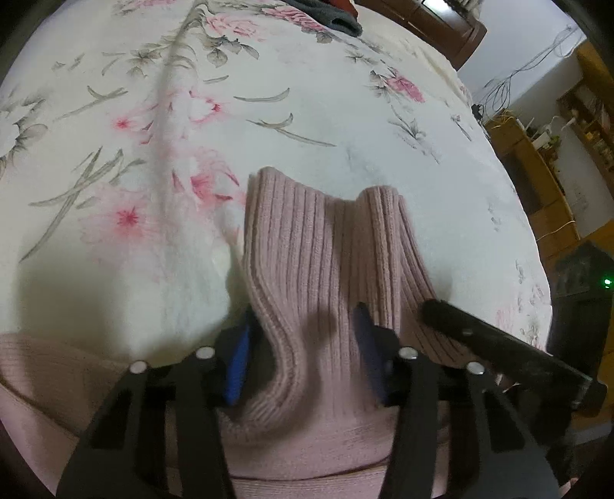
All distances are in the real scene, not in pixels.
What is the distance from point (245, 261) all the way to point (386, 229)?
8.1 cm

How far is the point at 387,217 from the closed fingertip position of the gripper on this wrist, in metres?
0.072

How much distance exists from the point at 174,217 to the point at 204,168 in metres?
0.037

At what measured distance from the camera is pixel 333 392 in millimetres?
109

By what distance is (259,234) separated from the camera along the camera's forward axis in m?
0.120

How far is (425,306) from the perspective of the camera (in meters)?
0.149

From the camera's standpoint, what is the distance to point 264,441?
80 mm

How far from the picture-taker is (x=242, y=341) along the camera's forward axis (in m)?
0.088

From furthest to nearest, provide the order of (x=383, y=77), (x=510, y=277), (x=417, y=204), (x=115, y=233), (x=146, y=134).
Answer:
1. (x=383, y=77)
2. (x=510, y=277)
3. (x=417, y=204)
4. (x=146, y=134)
5. (x=115, y=233)

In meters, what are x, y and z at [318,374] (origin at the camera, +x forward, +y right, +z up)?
(0.109, 0.005, -0.062)

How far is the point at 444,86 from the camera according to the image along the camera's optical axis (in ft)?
1.890

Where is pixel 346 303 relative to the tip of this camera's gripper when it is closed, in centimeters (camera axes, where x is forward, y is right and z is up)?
(0.4, 2.2, 0.5)

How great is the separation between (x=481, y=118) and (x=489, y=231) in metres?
1.515

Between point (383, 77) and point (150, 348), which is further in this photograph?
point (383, 77)

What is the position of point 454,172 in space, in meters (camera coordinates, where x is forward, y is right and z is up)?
(0.271, 0.202, 0.111)

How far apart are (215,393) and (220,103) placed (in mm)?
187

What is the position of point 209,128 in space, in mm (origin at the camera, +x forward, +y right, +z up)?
(134, -67, 85)

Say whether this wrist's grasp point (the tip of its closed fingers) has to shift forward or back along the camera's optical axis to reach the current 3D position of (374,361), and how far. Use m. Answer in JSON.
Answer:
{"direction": "back", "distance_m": 0.047}

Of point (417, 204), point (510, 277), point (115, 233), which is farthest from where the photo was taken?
point (510, 277)

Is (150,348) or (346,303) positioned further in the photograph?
(346,303)

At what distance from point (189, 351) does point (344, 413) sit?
3.35 inches

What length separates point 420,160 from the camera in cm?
24.5

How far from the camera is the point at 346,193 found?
6.69 inches

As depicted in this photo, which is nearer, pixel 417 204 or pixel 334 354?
pixel 334 354

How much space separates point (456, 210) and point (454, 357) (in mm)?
169

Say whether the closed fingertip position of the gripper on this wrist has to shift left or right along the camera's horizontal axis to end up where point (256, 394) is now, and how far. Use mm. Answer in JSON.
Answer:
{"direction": "left", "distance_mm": 24}

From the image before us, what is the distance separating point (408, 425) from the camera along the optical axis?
0.149ft
